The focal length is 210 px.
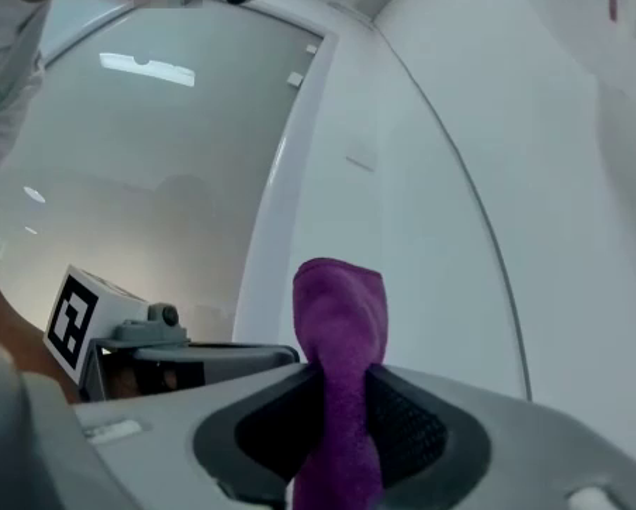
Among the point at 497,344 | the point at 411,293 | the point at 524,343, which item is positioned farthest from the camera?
the point at 411,293

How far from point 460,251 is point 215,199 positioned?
477 mm

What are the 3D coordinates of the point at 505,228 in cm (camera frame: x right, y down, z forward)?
(25.8, -3.7, 22.6)

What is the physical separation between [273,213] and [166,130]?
364mm

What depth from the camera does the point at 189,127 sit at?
0.454 meters

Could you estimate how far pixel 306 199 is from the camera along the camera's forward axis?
45.3 centimetres

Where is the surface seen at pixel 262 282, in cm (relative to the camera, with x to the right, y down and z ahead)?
(-9.7, 4.7, 36.7)

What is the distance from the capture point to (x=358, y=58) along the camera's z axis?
81.6cm

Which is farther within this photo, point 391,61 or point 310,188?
point 391,61

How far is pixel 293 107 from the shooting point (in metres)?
0.558

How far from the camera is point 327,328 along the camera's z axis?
0.104 metres

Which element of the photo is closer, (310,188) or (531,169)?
(531,169)

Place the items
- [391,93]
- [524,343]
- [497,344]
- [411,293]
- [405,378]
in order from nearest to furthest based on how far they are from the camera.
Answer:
1. [405,378]
2. [524,343]
3. [497,344]
4. [411,293]
5. [391,93]

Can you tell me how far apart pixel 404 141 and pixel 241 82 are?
53.6 cm

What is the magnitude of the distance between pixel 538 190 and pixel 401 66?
72.6 centimetres

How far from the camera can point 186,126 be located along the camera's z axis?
0.453 m

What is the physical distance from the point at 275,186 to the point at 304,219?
3.71 inches

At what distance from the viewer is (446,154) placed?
35.3cm

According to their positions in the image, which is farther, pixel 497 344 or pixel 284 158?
pixel 284 158

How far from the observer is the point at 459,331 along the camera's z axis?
0.264 meters

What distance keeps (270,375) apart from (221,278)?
1.112 ft

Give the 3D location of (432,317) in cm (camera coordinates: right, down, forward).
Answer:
(19.0, 10.7, 31.6)

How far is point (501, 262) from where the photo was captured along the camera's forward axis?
225 millimetres
